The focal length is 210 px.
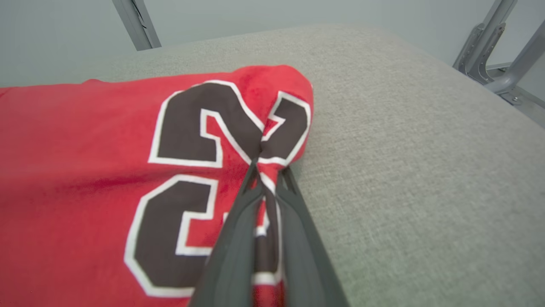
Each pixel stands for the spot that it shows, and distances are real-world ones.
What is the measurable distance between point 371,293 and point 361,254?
1.5 cm

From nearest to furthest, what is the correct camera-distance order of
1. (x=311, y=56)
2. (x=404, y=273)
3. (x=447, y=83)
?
(x=404, y=273) < (x=447, y=83) < (x=311, y=56)

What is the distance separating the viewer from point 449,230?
94mm

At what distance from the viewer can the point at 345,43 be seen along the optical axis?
0.23 meters

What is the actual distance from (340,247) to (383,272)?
19 millimetres

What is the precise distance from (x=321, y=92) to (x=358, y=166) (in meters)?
0.07

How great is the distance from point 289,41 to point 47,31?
1.948ft

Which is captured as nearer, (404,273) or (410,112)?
(404,273)

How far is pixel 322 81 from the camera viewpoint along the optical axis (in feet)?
0.58

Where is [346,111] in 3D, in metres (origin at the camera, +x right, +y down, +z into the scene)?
(0.054, -0.029, 0.150)

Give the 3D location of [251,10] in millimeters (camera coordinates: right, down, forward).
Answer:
(-48, -350, 514)

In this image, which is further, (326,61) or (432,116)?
(326,61)

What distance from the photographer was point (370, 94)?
0.534 ft

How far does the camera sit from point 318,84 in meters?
0.17

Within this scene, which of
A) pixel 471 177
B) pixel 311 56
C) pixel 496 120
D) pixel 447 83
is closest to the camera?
pixel 471 177

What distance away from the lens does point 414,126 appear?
0.452 ft

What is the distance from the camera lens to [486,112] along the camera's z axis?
0.478 ft

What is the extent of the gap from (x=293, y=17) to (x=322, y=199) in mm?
577

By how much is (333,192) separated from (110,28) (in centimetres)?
63.7

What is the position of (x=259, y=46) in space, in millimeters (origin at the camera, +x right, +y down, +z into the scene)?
(-14, -119, 237)

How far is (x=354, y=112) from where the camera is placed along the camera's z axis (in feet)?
0.49

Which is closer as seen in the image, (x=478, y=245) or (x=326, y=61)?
(x=478, y=245)

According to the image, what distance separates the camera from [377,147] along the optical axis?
0.13 m
